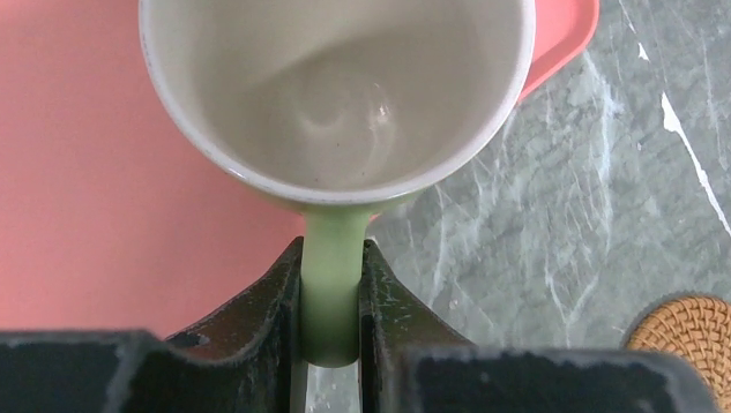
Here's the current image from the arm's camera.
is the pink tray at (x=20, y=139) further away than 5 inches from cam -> yes
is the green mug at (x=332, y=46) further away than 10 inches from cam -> no
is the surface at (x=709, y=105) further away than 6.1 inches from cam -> yes
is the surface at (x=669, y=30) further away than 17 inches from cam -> no
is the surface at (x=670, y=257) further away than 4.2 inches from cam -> yes
